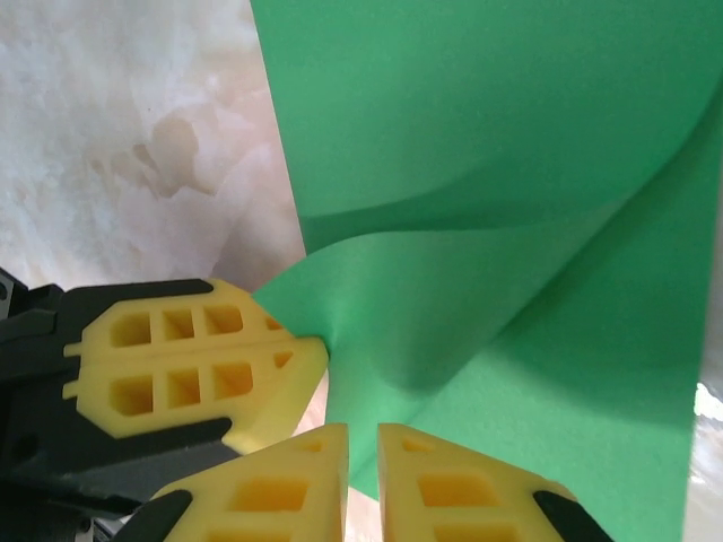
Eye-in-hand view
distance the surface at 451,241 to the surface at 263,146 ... 0.062 meters
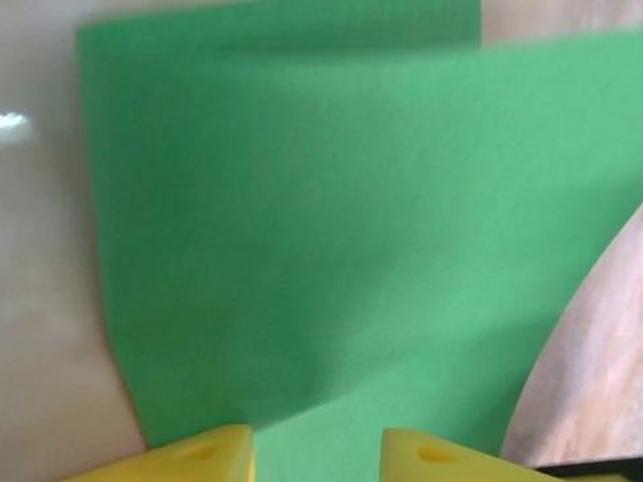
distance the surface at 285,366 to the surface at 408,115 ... 0.053 meters
